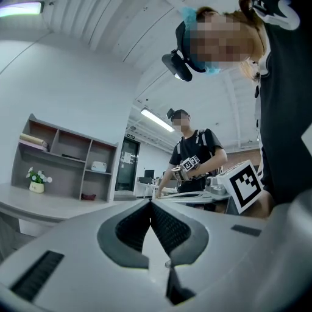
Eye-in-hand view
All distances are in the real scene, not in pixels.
Could you work out the distance between point (194, 225) and point (80, 102)?
131.5 cm

Could you figure out which of point (88, 77) and point (152, 103) is farther away?
Point (152, 103)

Say the depth of point (79, 108).
76.3 cm

depth of point (80, 102)
76.5 cm

Out of point (194, 225) and point (218, 124), which one is the farther away?
Point (218, 124)

Tell me how far into the scene point (177, 86) sits, measured from the camera.
178.5 cm

